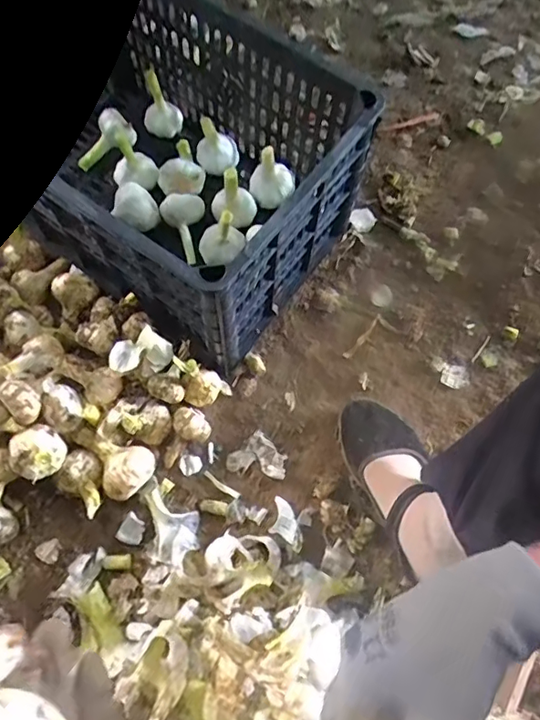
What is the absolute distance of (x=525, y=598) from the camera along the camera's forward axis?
9.83 inches

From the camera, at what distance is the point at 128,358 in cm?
58.9

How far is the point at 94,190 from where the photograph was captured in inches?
28.37

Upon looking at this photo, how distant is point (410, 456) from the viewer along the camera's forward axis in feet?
1.914

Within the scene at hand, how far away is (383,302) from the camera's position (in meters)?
0.698

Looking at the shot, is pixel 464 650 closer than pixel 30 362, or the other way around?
pixel 464 650

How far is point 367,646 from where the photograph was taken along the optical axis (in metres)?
0.269

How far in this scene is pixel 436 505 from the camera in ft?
1.606

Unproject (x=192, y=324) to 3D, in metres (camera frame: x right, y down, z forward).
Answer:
(-0.089, -0.041, 0.599)

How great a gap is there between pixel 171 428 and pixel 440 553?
12.60 inches

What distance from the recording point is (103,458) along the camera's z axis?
1.948ft

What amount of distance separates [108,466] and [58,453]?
0.054m

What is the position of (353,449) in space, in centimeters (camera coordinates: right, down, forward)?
(9.6, 10.3, 59.7)

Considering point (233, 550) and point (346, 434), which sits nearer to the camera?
point (233, 550)

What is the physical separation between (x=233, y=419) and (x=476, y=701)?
0.438 m

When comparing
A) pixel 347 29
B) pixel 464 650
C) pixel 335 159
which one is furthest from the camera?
pixel 347 29

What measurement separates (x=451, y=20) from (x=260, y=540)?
845mm

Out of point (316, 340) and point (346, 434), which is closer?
point (346, 434)

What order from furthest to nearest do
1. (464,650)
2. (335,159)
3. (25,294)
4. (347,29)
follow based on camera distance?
1. (347,29)
2. (25,294)
3. (335,159)
4. (464,650)

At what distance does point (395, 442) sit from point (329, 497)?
100 mm

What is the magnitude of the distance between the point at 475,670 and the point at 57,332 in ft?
1.919

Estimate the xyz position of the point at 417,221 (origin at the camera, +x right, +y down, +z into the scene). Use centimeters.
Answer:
(21.1, -19.9, 74.2)

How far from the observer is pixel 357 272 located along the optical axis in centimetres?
71.8
